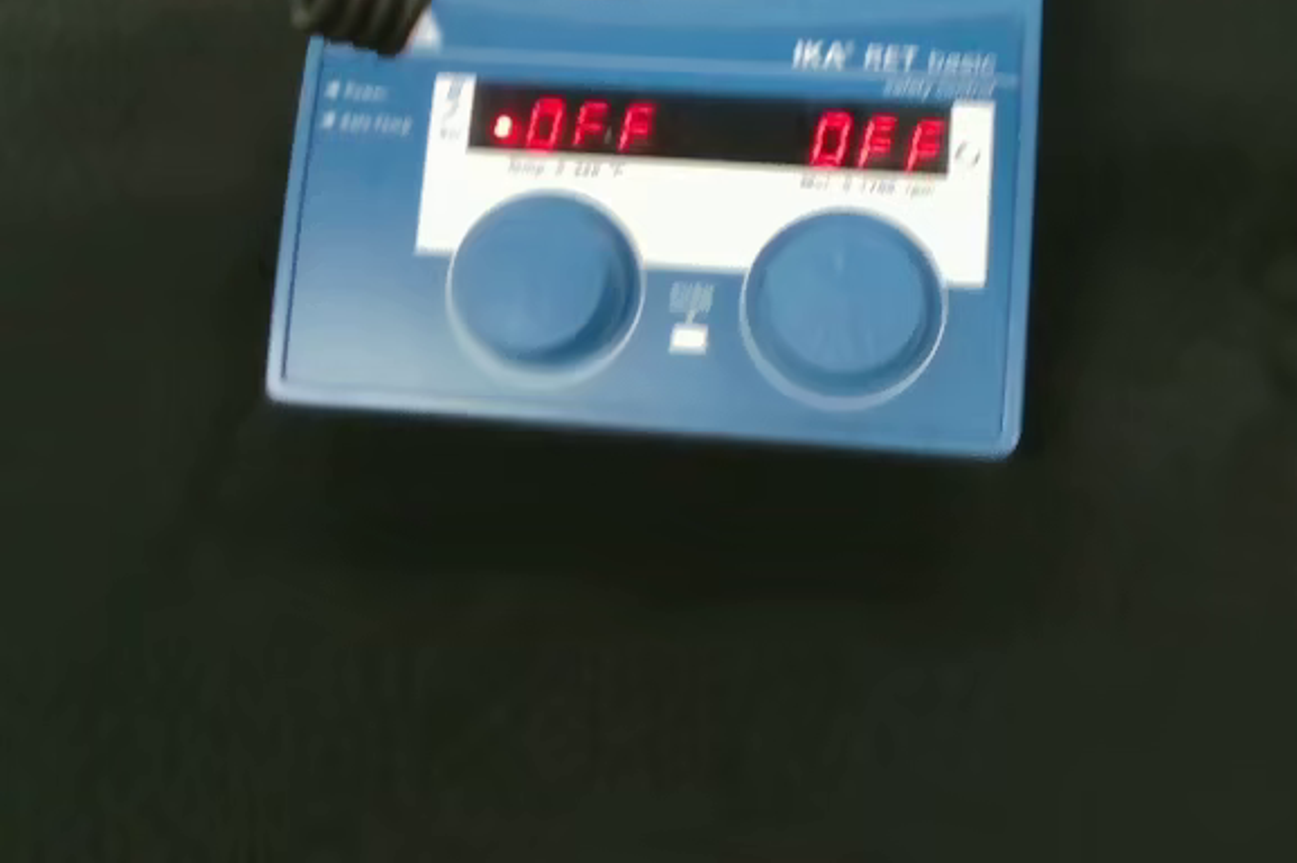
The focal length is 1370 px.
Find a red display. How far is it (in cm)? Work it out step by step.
Position in the image: (527, 120)
Endpoints: (486, 115), (946, 142)
Size in pixels = sqrt((946 - 486)^2 + (142 - 115)^2) = 461 px
Physical size: about 10.1 cm
Depth = focal length * physical size / size in pixels = 1370 * 10.1 / 461 = 30.0 cm
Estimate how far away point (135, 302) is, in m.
0.330
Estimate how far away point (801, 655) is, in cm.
28.8
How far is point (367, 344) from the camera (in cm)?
29.4
